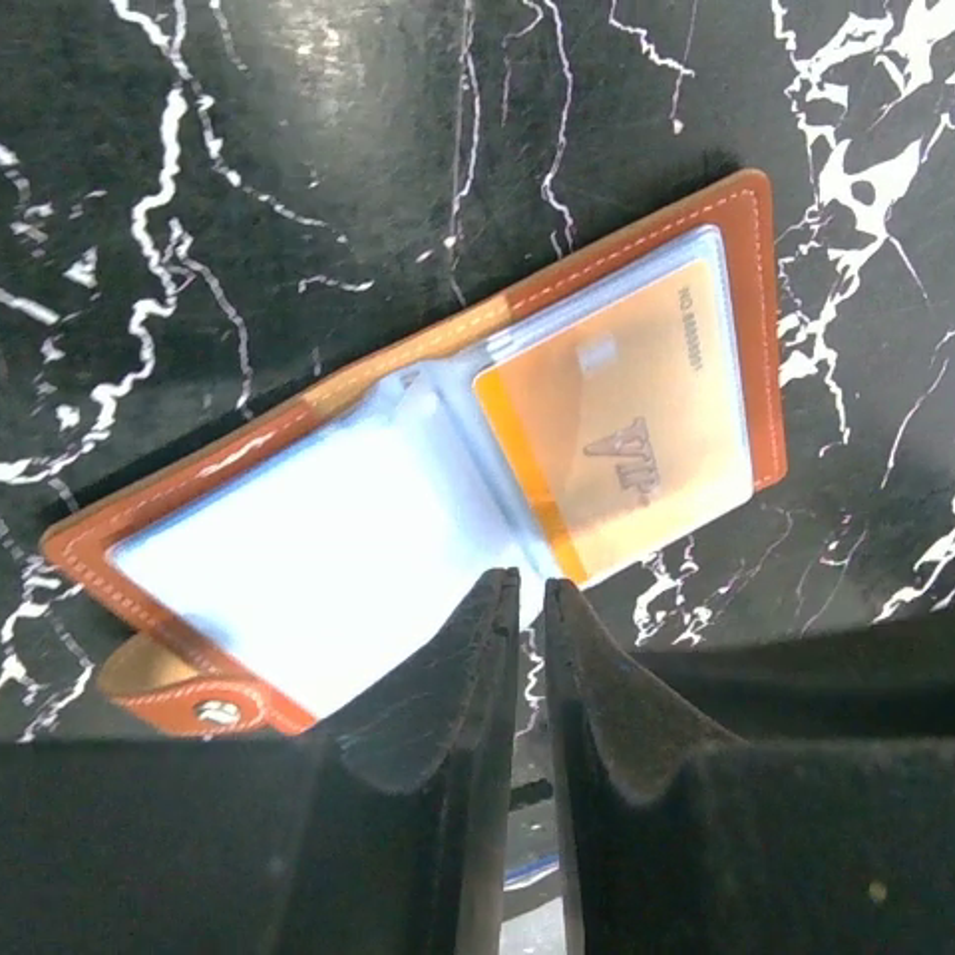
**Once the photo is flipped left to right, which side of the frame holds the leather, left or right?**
Right.

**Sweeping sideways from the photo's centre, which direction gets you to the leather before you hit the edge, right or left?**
Left.

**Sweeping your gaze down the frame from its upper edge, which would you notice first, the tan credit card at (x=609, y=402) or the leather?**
The tan credit card.

